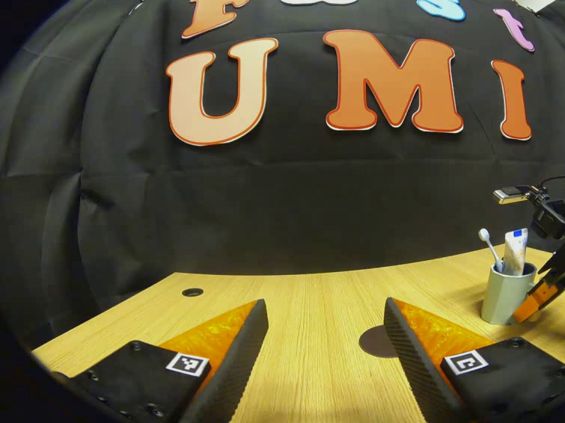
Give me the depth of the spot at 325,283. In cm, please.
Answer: About 56.6 cm.
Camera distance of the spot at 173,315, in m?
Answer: About 0.432 m.
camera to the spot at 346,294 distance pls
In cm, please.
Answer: About 49.4 cm.
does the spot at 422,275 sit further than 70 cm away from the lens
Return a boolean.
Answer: False
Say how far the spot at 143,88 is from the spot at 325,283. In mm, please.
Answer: About 800 mm.
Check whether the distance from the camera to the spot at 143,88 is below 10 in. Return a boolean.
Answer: False
